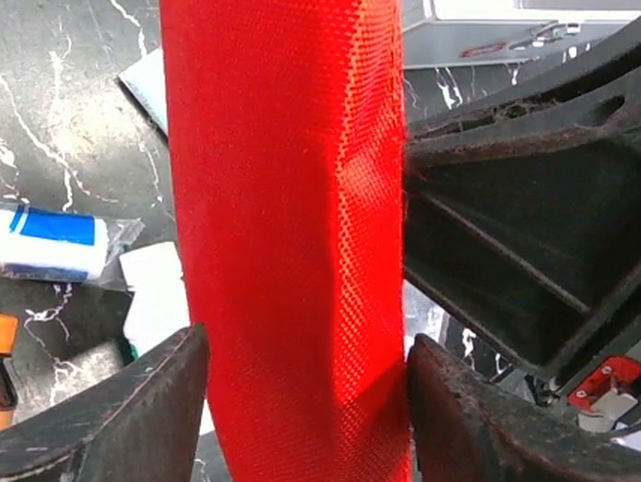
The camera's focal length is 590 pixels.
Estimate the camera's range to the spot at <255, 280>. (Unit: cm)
12.8 cm.
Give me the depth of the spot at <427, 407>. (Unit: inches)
4.6 in.
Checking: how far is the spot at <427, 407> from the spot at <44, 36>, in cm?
28.2 cm.
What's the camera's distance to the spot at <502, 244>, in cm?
13.6 cm.
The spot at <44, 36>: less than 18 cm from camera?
No.
